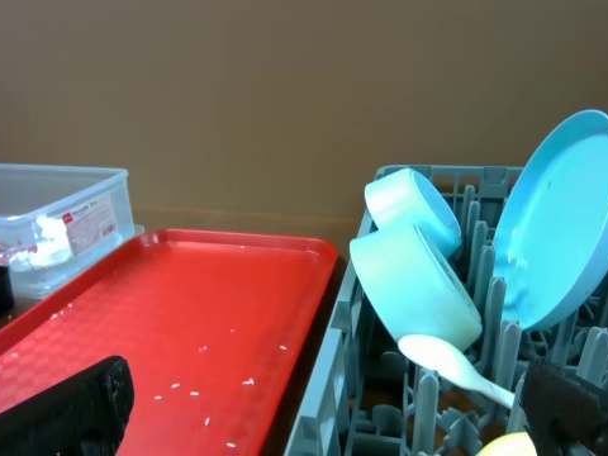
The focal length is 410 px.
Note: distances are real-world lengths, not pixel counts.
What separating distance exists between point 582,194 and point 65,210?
0.53m

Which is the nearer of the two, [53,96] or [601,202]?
[601,202]

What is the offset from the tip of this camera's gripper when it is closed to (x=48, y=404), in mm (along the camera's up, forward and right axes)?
(5, -24, -48)

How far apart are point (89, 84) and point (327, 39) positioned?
1.345 feet

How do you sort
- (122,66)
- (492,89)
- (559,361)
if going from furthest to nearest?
1. (122,66)
2. (492,89)
3. (559,361)

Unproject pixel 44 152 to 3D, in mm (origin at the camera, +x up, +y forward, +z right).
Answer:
(139, 783, -477)

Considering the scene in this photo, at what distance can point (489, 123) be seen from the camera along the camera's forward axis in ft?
1.73

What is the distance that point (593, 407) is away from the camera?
0.226ft

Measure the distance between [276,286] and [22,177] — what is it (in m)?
0.47

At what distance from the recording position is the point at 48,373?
1.239 ft

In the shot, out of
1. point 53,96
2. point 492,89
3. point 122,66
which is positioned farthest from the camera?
point 53,96

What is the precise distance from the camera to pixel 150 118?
26.88 inches

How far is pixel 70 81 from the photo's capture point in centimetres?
70.1

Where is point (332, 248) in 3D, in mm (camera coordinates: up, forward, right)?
(-27, 526, 37)

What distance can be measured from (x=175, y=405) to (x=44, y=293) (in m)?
0.26

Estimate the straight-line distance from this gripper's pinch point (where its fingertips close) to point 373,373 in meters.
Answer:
0.26

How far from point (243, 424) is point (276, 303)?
0.508 feet

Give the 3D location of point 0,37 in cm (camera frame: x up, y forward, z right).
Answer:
(31.7, 70.7, -50.2)

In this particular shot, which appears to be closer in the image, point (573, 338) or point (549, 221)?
point (573, 338)

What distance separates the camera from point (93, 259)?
0.54m

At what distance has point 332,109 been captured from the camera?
0.58 meters

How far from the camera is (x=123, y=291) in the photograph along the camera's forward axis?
491 mm

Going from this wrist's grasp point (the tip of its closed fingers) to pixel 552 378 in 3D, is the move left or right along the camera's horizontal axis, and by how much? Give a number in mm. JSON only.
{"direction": "right", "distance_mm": 46}

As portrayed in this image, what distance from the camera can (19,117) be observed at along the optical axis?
76.6 cm

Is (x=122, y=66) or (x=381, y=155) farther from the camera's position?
(x=122, y=66)

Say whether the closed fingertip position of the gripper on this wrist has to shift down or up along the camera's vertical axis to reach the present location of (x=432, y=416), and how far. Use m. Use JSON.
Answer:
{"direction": "down", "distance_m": 0.073}

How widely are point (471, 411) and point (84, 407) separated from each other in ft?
0.85
